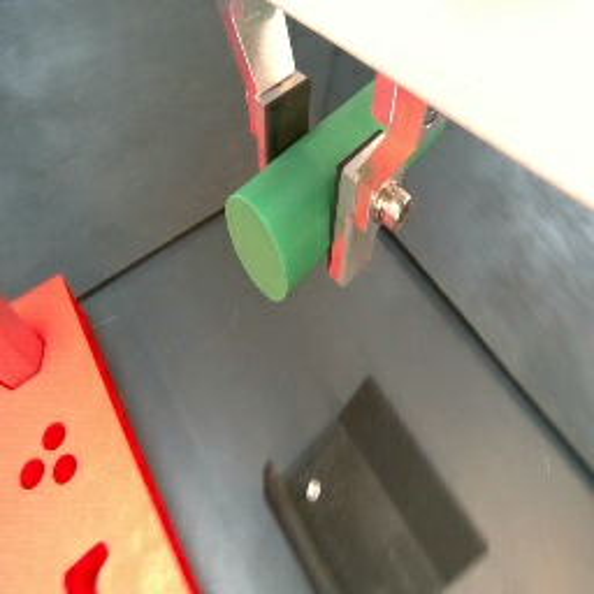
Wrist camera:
Prompt: Range to point (193, 534) in meters? Digits only.
Response: 0.27

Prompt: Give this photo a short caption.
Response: Gripper holding a green cylinder

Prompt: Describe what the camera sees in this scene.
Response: A gripper with two metal-and-red fingers is around a green cylinder above a dark grey surface with dark walls. Below it is a dark, channel-shaped piece with a small shiny spot, and at the left is an orange-red panel with red markings and a red post. A pale, out-of-focus shape covers the upper right corner.

Prompt: Which of point (105, 555) and the fixture near (384, 500) is at the front, depth-wise?
Response: point (105, 555)

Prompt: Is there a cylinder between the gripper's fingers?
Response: Yes, there is.

